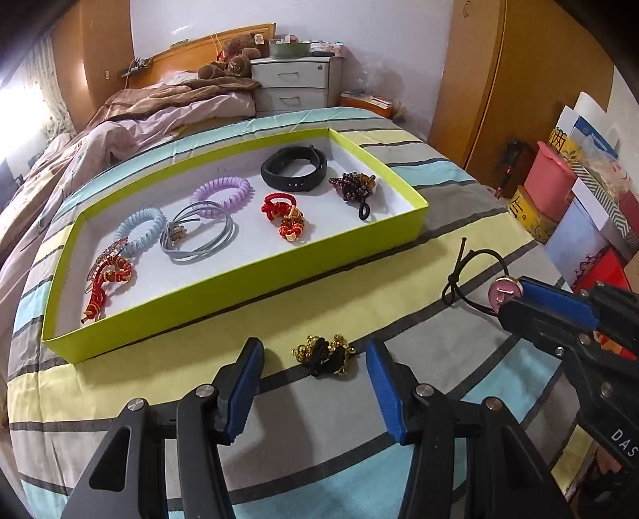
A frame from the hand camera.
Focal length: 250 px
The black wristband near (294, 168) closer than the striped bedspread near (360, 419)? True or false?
false
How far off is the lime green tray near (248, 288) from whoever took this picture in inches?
5.1
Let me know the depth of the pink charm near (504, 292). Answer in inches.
3.8
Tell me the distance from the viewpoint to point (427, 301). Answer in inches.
5.6
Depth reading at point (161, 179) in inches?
7.3
